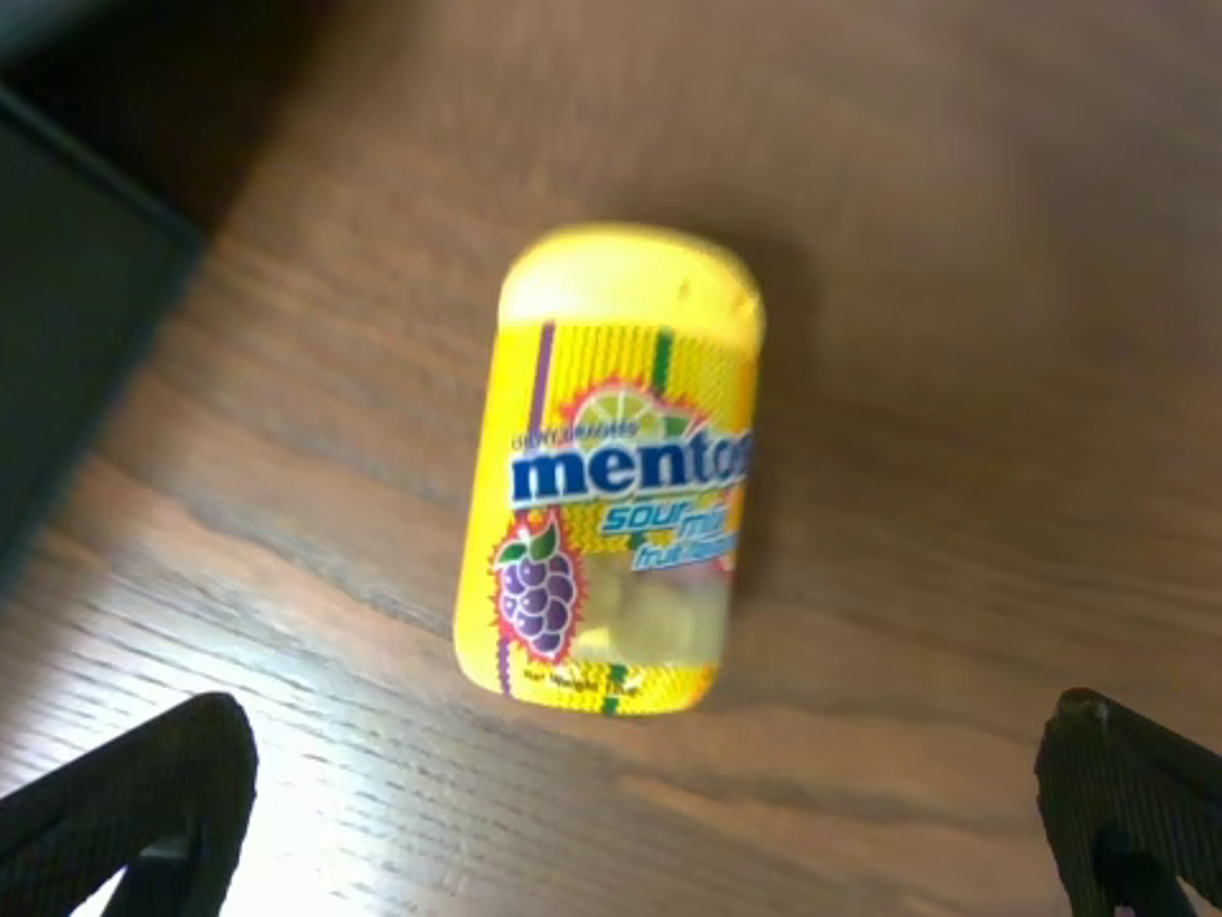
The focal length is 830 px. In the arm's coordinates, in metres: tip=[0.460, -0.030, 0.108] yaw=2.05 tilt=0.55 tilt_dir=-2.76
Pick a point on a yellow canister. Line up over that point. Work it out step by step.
Yellow canister: at (594, 602)
Going straight down, the gripper lands at: (614, 680)
Gap right in the image ≈ -0.004 m
Gap up in the image ≈ 0.014 m
Image right, in the arm's axes = (cos(yaw), sin(yaw)) = (cos(2.05), sin(2.05)) = (-0.461, 0.887)
Image up, in the arm's axes = (-sin(yaw), cos(yaw)) = (-0.887, -0.461)
Move = gap right × image right + gap up × image up = -0.004 × (-0.461, 0.887) + 0.014 × (-0.887, -0.461) = (-0.011, -0.010) m
Goal = tip + move = (0.460, -0.030) + (-0.011, -0.010) = (0.449, -0.040) m
Distance to move = √((-0.011)² + (-0.010)²) = 0.015 m
Lined up already (within 0.02 m)? 0.015 < 0.02, so yes
